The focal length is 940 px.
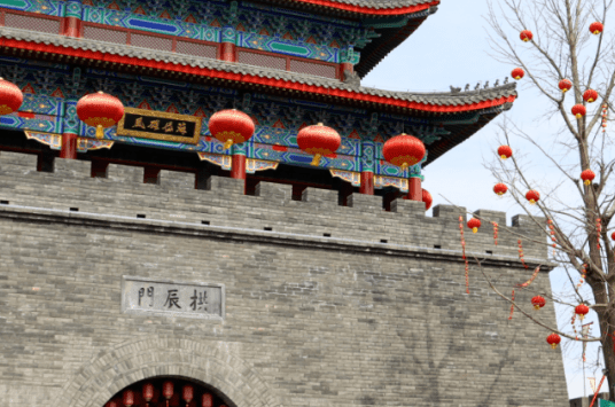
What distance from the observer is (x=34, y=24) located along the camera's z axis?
15587 millimetres

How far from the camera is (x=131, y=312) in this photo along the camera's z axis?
12432mm

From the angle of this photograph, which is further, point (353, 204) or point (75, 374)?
point (353, 204)

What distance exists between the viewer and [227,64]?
602 inches

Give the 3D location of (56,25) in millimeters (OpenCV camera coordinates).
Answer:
(-3963, -2802, 15688)

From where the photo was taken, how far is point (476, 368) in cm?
1364

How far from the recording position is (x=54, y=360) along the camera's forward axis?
11.9 metres

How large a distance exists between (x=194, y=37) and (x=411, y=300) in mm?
6010

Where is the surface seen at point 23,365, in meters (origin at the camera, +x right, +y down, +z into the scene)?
(-3.48, 2.00, 11.76)

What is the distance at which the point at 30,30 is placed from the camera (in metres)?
15.4

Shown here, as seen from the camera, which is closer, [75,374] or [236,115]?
[75,374]

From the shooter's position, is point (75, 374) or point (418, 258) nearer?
point (75, 374)

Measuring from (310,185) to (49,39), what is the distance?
4.75 meters

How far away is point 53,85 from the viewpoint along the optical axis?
14.8m

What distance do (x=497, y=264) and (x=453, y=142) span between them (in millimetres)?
3694

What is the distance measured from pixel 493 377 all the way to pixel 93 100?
7076 mm

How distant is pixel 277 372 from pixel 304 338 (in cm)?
63

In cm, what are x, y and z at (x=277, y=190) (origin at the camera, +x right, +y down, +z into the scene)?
(-43, -18, 1383)

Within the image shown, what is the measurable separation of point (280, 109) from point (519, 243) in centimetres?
444

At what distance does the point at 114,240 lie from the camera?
12730mm

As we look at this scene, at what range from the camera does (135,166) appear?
13.6m
